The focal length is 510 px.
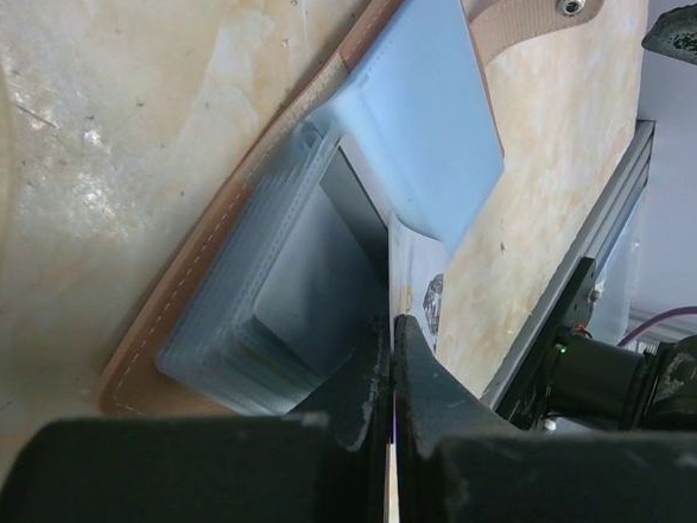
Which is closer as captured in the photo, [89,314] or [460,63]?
[89,314]

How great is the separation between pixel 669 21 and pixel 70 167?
130 millimetres

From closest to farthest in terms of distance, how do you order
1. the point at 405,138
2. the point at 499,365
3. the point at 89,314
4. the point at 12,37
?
1. the point at 12,37
2. the point at 89,314
3. the point at 405,138
4. the point at 499,365

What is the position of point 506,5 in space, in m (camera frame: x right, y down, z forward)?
(0.059, -0.096, 0.186)

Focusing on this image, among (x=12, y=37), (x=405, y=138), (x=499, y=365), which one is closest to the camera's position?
(x=12, y=37)

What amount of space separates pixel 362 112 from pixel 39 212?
0.259 feet

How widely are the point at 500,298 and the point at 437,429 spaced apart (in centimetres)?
22.7

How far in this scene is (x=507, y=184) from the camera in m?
0.254

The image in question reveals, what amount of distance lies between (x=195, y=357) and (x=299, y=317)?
0.026 m

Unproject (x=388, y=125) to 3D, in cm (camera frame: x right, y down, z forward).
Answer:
(1.2, -3.9, 14.8)

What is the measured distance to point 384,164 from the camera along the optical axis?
0.493 ft

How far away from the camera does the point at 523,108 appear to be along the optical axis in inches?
9.74

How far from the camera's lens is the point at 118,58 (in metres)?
0.098

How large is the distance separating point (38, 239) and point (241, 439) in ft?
0.261

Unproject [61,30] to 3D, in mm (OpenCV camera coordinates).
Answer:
(-48, -39, 90)

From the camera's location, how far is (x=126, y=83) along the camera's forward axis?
100 millimetres

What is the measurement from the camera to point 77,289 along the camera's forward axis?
0.338ft

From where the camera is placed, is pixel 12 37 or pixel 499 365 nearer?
pixel 12 37

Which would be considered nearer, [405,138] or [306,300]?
[306,300]

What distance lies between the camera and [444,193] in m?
0.183

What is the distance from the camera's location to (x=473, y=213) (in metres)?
0.207

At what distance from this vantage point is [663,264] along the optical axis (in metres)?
0.620

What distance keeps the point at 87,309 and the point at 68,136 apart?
0.033 meters
